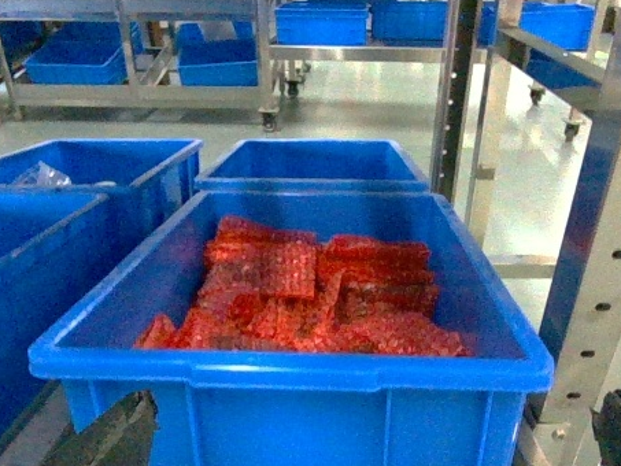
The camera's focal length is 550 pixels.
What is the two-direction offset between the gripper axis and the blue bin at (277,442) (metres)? You'd move 0.042 m to the left and 0.215 m down.
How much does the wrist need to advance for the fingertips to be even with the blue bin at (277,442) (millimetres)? The blue bin at (277,442): 195 mm.
